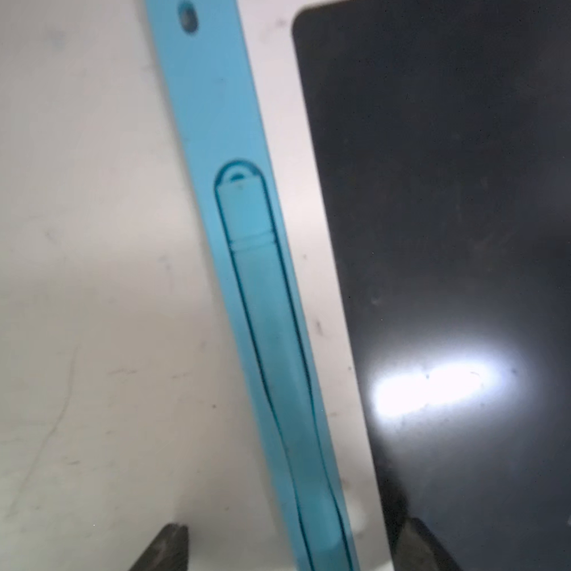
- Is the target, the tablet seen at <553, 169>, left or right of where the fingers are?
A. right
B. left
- A
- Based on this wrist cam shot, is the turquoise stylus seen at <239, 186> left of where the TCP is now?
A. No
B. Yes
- B
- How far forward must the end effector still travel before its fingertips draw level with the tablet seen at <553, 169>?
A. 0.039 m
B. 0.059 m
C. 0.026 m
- C
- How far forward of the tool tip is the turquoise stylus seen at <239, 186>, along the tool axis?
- 0.018 m
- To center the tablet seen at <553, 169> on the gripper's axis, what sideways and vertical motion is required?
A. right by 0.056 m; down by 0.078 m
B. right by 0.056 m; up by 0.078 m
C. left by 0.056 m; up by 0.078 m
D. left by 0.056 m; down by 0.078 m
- B
